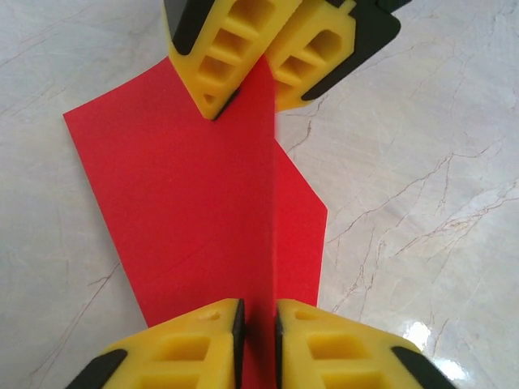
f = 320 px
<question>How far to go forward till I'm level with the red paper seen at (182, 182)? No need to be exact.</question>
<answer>0.06 metres.</answer>
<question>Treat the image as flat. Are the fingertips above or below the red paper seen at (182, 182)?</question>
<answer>Below.</answer>
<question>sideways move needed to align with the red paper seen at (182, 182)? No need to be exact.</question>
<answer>Left by 0.03 metres.</answer>
